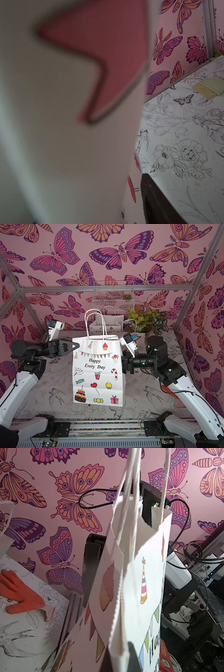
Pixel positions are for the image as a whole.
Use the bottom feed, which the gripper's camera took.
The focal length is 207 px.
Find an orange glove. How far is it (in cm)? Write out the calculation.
Position in the image: (19, 592)
Edge pixels: (8, 612), (30, 589)
Size in the image = sqrt((30 - 8)^2 + (612 - 589)^2) = 32 px
Physical size ≈ 9.7 cm
Depth = focal length * physical size / size in the image = 207 * 9.7 / 32 = 62.7 cm
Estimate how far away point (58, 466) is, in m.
0.706
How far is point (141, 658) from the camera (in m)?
0.111
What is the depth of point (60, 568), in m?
0.830
